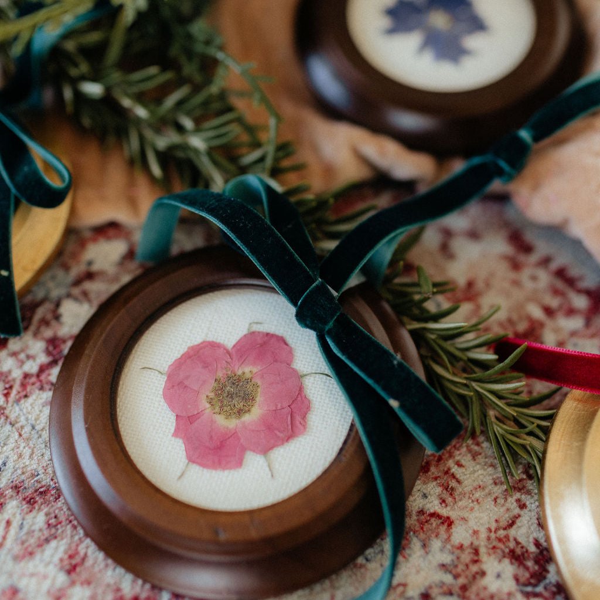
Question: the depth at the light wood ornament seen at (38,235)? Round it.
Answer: 24 cm

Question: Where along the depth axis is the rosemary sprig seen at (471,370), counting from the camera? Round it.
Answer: 23 cm

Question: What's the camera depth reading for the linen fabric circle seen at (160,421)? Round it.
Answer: 21 cm

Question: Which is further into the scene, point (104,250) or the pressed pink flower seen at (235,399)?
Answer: point (104,250)

